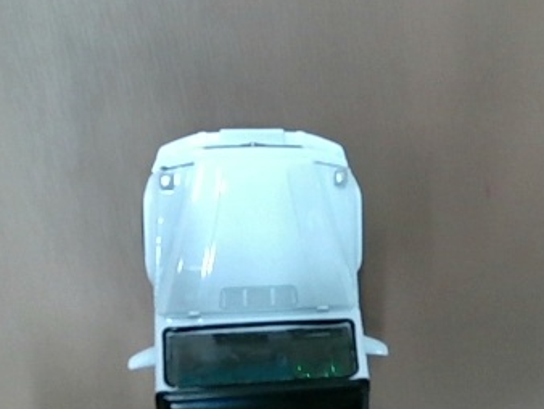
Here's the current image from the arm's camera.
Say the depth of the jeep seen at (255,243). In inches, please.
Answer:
5.5 in
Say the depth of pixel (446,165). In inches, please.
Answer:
6.5 in
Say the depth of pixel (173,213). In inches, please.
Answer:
5.6 in
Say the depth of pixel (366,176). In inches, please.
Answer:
6.4 in
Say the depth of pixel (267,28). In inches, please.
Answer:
6.2 in
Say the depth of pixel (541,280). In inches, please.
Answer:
6.6 in
